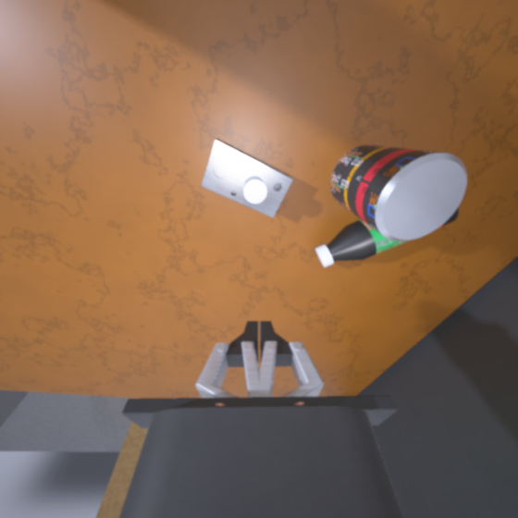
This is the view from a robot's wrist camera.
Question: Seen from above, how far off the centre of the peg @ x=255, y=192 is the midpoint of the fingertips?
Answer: approx. 5.8 cm

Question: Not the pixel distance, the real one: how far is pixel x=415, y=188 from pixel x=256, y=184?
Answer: approx. 13.5 cm

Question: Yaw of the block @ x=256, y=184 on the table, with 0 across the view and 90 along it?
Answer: approx. 25 degrees

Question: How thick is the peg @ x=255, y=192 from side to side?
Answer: approx. 2.3 cm

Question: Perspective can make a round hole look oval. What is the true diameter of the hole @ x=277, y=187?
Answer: approx. 1.0 cm

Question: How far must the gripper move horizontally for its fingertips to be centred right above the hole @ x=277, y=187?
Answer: approx. 6.6 cm

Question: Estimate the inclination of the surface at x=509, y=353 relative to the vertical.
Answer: approx. 0 degrees

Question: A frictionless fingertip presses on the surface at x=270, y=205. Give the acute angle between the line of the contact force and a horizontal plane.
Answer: approx. 90 degrees

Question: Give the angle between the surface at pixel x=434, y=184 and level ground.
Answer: approx. 0 degrees

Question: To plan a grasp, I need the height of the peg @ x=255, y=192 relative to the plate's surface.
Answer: approx. 2.6 cm

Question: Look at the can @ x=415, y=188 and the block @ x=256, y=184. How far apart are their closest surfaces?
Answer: approx. 5.3 cm

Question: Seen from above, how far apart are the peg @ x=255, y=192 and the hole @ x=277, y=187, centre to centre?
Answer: approx. 2.7 cm

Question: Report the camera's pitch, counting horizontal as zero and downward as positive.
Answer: approx. 57 degrees

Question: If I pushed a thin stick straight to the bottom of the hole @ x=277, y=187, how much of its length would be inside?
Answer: approx. 1.4 cm

